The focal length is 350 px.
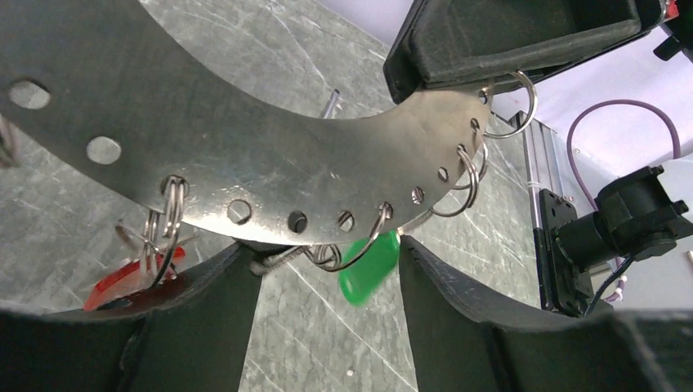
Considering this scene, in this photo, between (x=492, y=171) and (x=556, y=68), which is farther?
(x=492, y=171)

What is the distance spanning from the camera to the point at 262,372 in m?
0.254

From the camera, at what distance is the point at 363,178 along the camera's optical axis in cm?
7.9

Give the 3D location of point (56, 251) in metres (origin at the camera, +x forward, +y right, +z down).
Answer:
(0.236, -0.195, 0.036)

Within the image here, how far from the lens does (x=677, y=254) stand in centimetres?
65.8

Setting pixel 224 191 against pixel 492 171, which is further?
pixel 492 171

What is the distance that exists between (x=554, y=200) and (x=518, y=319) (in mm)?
555

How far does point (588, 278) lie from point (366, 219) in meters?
0.520

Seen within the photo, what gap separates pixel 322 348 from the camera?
282 mm

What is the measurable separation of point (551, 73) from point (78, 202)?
1.004 feet

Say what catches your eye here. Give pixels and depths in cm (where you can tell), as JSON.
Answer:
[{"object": "keyring", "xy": [172, 214]}, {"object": "green key", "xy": [369, 268], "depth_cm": 13.3}]

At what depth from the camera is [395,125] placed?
8.6 cm

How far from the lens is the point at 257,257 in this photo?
0.422 feet

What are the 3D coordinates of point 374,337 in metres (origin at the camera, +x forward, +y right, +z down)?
(0.307, 0.025, 0.122)

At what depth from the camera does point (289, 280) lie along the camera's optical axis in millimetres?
299

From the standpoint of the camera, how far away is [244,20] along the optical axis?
0.446m

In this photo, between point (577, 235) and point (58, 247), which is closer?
point (58, 247)

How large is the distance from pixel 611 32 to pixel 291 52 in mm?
402
